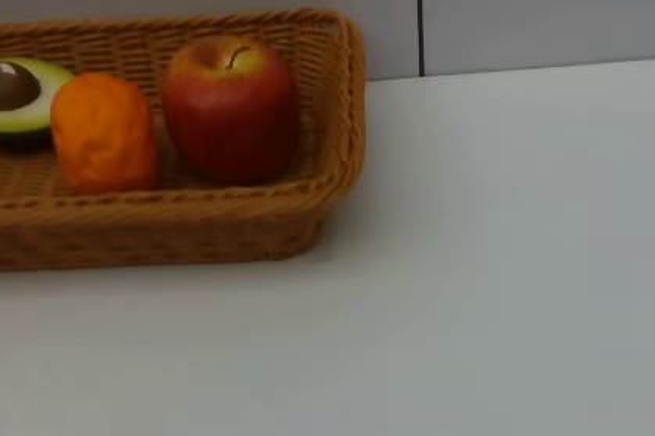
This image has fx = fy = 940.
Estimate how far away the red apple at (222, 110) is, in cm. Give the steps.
True size ~ 7.8 cm
Opposite edges: (164, 110), (299, 110)
Size in pixels = 299 - 164 = 135 px
Distance from the camera = focal length * true size / size in pixels = 940 * 7.8 / 135 = 54.3 cm
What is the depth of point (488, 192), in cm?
58.6
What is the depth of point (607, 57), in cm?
67.0
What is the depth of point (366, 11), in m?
0.631
